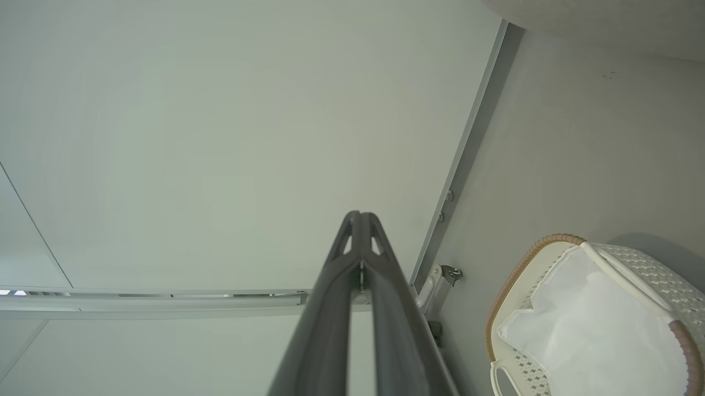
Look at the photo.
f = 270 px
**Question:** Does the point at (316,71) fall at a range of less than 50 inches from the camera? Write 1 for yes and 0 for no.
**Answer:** 1

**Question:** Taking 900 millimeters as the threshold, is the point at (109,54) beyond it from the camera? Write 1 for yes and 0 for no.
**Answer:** 0

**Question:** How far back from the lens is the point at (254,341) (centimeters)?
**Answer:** 76.9 centimeters.

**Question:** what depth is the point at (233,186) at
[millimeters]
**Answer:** 742 millimeters.

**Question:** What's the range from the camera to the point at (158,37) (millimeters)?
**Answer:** 545 millimeters.

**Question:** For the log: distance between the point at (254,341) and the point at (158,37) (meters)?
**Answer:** 0.791 meters.

